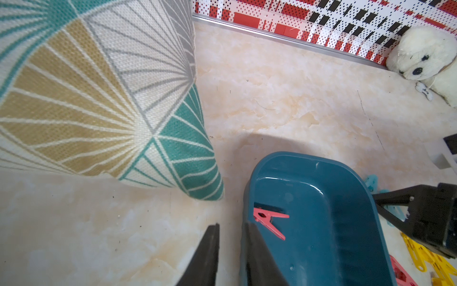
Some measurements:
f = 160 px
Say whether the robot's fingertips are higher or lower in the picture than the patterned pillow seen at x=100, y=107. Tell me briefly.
The robot's fingertips are lower in the picture.
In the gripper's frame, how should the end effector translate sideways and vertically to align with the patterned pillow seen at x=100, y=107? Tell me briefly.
Move 7.8 centimetres to the left and 6.1 centimetres up.
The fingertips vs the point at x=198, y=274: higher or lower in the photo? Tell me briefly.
In the photo, the fingertips appear higher than the point at x=198, y=274.
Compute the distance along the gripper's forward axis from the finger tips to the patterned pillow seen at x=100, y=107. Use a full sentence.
The forward distance from the fingertips along the tool axis to the patterned pillow seen at x=100, y=107 is 3.3 centimetres.
